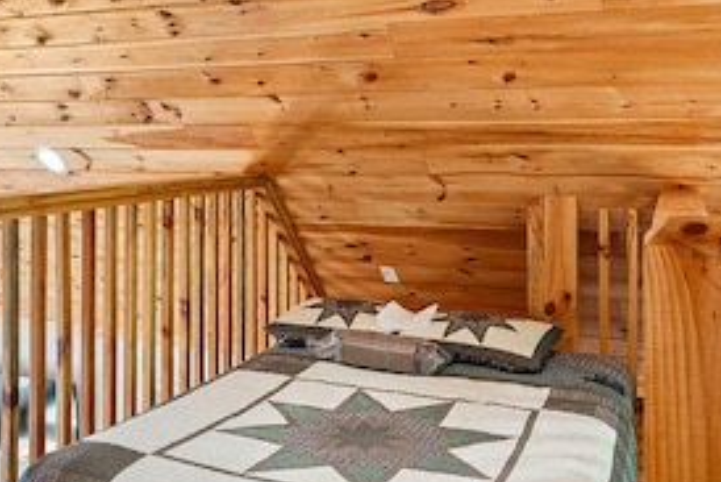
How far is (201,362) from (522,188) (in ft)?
4.55

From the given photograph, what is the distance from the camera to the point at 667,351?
1167mm

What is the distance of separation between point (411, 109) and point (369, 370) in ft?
2.97

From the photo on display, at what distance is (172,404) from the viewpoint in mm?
2387

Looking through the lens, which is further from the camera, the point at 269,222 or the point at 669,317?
the point at 269,222

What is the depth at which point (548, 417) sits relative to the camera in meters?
2.34

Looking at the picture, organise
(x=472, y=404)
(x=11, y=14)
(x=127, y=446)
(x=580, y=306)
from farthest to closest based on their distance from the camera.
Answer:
(x=580, y=306)
(x=11, y=14)
(x=472, y=404)
(x=127, y=446)

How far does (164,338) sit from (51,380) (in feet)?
10.8

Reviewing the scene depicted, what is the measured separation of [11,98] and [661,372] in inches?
122

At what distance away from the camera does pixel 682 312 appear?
3.77 feet

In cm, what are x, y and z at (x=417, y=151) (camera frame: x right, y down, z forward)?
(21, -34, 317)

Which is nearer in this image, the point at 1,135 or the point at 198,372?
the point at 198,372

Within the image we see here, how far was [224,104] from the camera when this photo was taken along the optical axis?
3.16 meters

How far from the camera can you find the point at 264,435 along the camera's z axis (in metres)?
2.17

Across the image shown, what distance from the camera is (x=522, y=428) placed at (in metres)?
2.25

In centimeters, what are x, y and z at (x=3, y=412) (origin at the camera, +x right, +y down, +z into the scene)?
(-103, 49, 241)

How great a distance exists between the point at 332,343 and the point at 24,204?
1.23 metres

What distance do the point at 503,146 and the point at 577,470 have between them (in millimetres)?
1367

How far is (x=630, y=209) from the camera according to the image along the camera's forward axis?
3185 mm

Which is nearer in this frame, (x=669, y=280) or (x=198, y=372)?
(x=669, y=280)

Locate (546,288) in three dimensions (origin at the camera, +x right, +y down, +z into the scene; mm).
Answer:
(686, 167, 3242)

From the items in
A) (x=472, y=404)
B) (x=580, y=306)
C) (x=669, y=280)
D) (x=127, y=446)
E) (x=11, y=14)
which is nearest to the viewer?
(x=669, y=280)

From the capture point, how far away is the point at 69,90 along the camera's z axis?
3.32 meters
